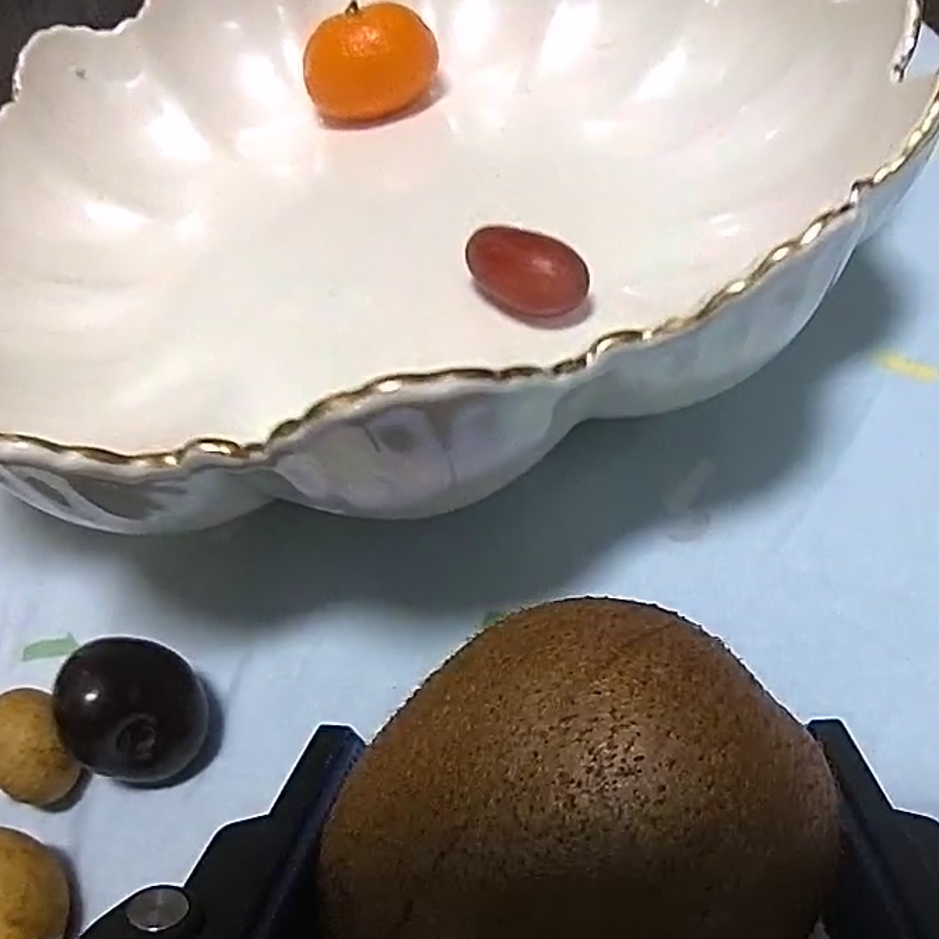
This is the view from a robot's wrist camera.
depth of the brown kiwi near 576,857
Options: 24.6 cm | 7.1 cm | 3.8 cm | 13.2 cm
7.1 cm

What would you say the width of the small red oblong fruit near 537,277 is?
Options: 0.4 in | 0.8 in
0.8 in

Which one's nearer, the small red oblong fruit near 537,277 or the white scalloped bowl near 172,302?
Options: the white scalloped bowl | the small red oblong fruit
the small red oblong fruit

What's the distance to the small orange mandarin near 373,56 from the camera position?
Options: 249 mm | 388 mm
249 mm

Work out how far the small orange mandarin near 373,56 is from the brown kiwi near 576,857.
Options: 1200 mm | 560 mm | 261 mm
261 mm

